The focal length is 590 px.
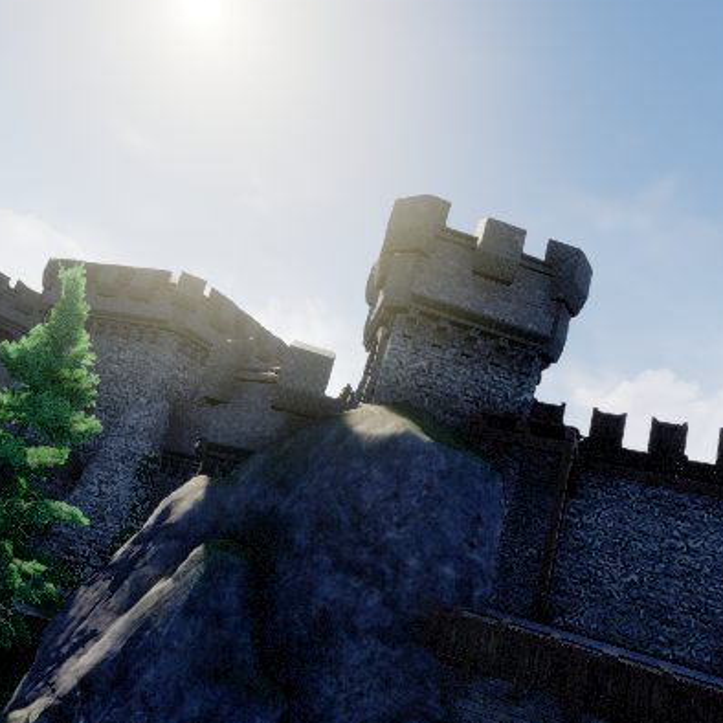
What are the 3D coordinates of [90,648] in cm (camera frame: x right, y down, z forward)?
(-569, 609, 1256)

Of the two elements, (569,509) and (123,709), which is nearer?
(123,709)

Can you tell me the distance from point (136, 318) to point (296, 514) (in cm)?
2274

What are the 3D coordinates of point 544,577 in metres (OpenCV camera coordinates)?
(4.67, 5.49, 14.49)

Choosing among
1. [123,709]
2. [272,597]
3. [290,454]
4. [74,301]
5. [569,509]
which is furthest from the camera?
[569,509]

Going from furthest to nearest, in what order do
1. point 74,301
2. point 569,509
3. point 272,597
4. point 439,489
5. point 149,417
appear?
point 149,417, point 569,509, point 74,301, point 439,489, point 272,597

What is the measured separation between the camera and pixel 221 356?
19.0 m

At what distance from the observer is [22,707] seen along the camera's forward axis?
486 inches

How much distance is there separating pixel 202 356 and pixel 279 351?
24.0ft

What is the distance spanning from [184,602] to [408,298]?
10601 millimetres

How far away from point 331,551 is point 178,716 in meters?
4.20

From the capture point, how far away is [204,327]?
33.7 m

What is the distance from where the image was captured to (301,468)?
15.0m

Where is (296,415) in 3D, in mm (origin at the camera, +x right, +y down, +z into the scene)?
(-1839, 1588, 17105)

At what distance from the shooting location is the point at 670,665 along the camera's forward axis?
1239cm

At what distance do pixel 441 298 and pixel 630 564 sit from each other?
32.3 feet

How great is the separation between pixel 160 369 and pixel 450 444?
2139cm

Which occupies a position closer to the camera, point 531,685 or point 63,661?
point 531,685

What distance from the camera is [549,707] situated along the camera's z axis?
34.5ft

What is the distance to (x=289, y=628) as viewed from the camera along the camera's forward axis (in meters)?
11.9

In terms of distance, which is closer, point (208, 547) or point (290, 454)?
point (208, 547)

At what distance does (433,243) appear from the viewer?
736 inches

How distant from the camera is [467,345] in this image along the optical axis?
18.5 metres
